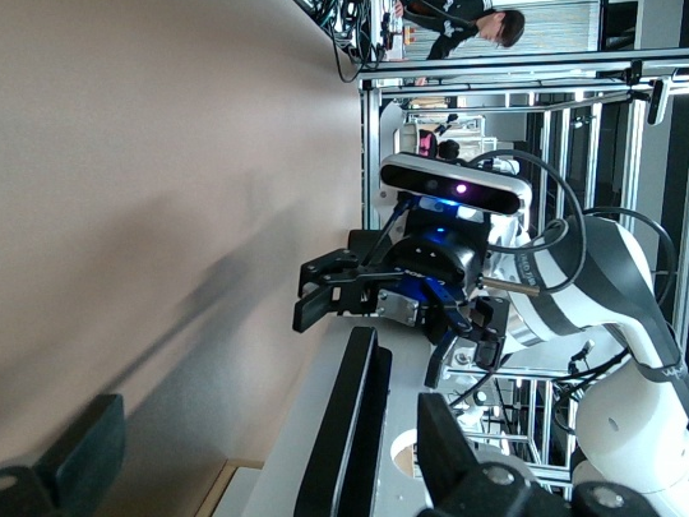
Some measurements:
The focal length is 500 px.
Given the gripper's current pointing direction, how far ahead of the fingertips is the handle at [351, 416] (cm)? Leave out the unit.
3

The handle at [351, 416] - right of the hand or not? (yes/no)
Yes.

